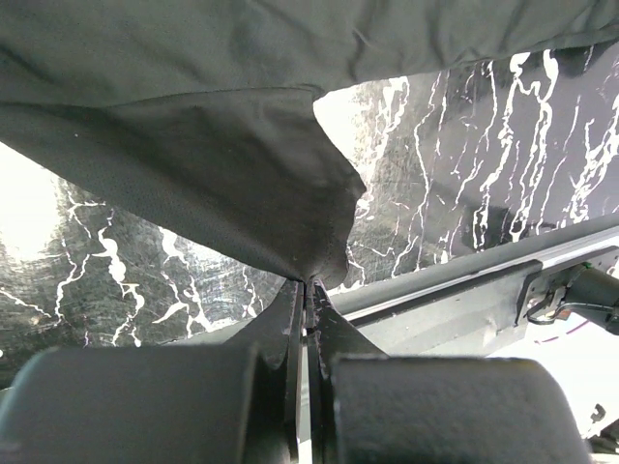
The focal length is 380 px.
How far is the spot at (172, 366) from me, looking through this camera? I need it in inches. Approx. 1.3 in
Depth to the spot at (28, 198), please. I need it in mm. Approx. 189 mm
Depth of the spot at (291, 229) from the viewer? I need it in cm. Approx. 22.6 cm
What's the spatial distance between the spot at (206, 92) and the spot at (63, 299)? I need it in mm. Approx. 144 mm
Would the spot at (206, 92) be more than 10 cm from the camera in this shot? Yes
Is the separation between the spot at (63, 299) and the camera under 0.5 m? Yes
